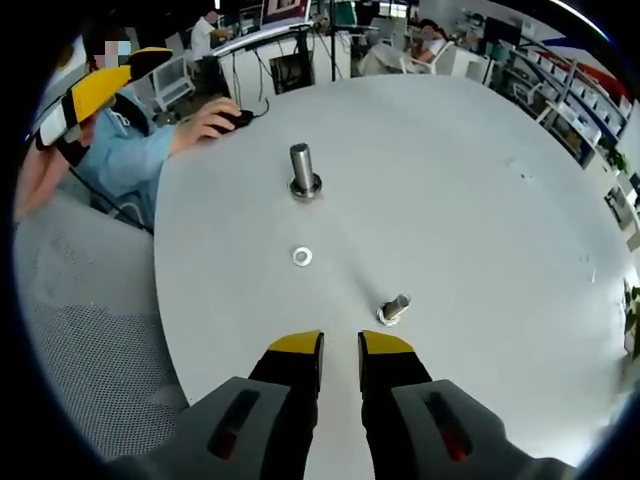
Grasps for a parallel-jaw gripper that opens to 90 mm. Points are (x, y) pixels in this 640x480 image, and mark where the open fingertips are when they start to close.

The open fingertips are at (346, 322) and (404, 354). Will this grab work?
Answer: No

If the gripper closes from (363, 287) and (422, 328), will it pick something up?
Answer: Yes

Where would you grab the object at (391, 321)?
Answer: [[374, 295], [412, 322]]

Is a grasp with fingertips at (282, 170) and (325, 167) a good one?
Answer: Yes

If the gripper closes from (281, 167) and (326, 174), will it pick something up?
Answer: Yes

